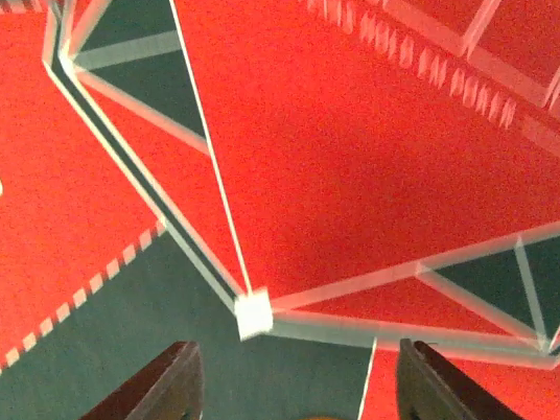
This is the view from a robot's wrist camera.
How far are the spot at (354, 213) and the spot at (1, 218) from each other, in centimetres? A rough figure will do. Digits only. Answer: 12
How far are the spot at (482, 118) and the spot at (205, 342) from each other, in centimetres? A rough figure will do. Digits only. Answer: 13
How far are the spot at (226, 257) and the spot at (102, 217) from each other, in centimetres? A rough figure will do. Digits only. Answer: 5
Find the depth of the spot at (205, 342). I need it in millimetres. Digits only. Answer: 144
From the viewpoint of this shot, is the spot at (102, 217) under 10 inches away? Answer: yes
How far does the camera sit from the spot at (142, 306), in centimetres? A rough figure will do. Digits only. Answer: 14
